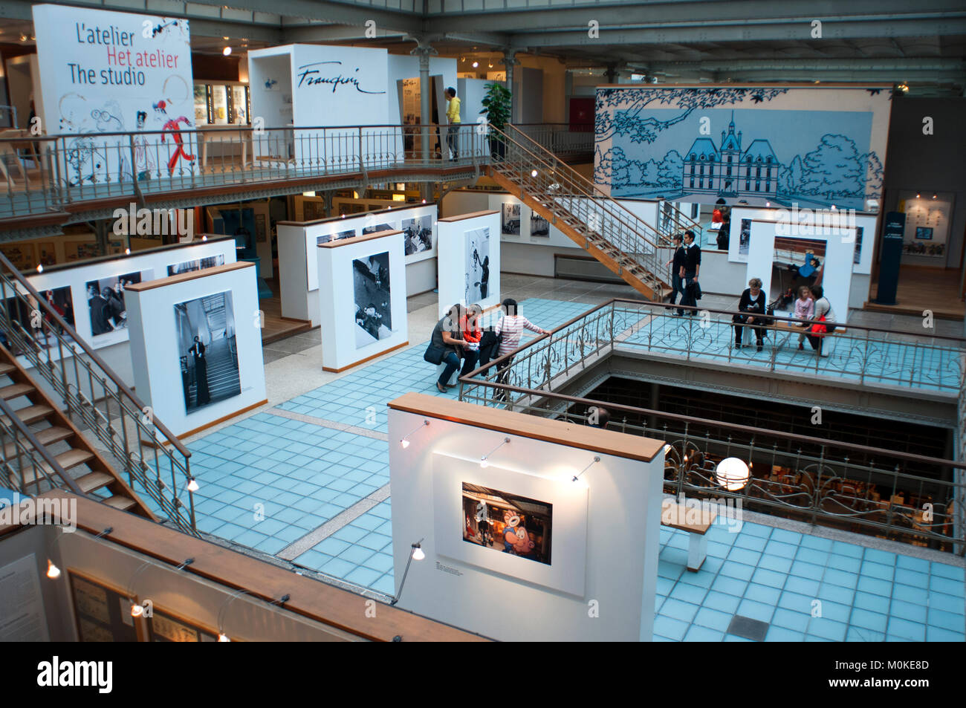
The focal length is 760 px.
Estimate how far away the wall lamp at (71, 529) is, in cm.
417.2
